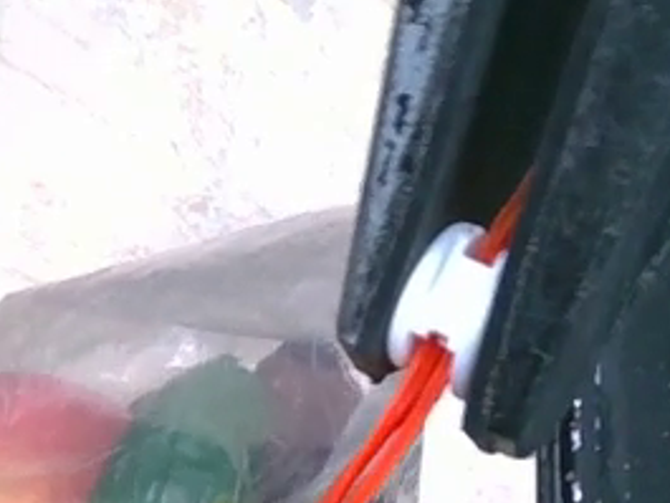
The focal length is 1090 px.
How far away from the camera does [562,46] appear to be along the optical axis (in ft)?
0.315

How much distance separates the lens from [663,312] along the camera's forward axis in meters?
0.415

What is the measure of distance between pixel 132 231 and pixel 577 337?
1.005ft

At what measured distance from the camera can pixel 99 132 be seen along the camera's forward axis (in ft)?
1.303

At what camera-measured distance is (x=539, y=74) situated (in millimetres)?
97

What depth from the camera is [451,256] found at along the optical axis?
10.1 centimetres

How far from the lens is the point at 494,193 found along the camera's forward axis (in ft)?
0.334

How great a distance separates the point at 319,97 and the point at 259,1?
45 millimetres

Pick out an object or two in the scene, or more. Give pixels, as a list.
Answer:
- green cucumber (175, 463)

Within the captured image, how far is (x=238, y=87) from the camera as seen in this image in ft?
1.362

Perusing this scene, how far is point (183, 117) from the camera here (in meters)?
0.406

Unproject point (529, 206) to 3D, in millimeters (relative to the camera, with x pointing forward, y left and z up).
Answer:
(91, -16, 4)

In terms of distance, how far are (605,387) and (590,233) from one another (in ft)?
1.067

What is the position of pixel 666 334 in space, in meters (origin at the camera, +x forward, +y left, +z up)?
(0.412, -0.124, -0.032)
